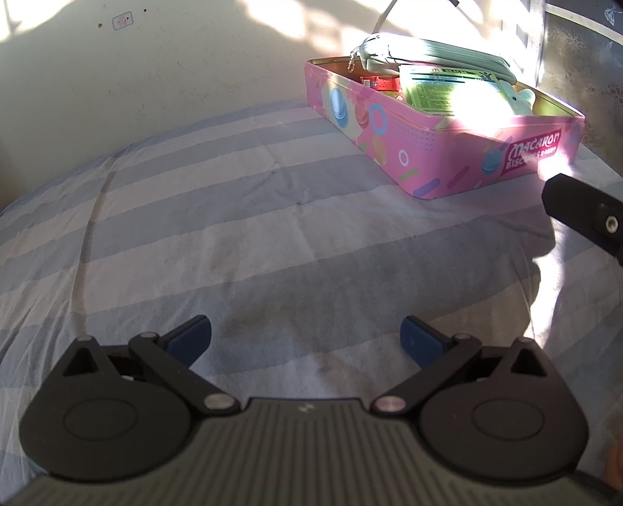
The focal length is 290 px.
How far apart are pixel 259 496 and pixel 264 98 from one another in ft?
1.663

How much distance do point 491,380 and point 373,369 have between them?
0.079 metres

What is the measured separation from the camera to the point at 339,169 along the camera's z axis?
257 millimetres

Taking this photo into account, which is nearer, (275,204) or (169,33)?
(275,204)

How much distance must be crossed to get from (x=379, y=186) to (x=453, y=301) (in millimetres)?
118

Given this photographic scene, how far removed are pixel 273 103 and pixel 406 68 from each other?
23.4 cm

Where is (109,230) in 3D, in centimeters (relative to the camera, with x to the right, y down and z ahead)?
(-19.0, -1.9, 23.7)

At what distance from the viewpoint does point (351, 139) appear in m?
0.300

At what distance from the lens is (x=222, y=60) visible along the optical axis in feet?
1.226

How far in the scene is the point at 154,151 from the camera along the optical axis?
1.157 feet

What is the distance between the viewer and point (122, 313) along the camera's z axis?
17.0 centimetres

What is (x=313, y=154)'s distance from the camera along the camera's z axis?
282mm

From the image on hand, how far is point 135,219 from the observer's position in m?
0.242

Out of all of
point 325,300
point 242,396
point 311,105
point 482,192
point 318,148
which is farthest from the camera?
point 311,105

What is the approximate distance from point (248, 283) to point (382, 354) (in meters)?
0.092

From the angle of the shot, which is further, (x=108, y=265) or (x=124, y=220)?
(x=124, y=220)

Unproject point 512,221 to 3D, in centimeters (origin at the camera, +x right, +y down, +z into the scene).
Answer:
(17.0, -2.4, 19.3)

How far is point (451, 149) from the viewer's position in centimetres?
18.4

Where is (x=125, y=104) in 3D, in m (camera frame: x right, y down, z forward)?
(-0.294, -0.240, 0.367)

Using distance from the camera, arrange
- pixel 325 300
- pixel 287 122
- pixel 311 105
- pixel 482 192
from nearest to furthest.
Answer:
pixel 325 300, pixel 482 192, pixel 287 122, pixel 311 105

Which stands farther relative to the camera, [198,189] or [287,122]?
[287,122]

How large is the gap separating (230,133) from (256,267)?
0.803 ft

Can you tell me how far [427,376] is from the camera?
0.071 meters
